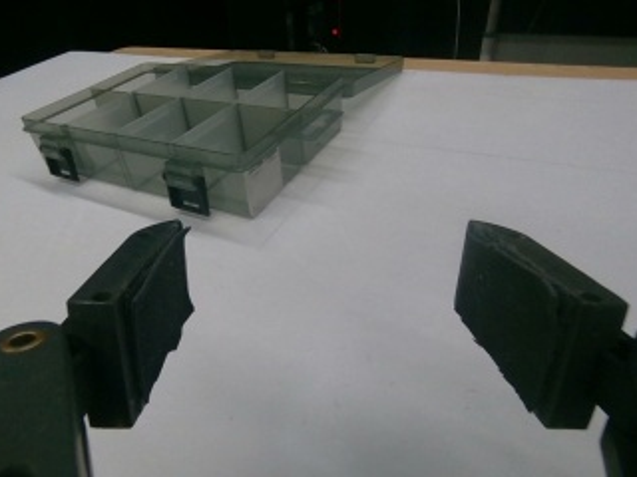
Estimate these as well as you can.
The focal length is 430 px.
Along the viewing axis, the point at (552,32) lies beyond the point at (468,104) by 112 centimeters.
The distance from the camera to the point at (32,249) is 24 centimeters.
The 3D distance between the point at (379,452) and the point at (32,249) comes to 22 centimeters.
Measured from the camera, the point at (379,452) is 14 centimeters away.
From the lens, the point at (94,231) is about 25 centimeters away.
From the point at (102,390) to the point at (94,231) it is 21 centimeters.
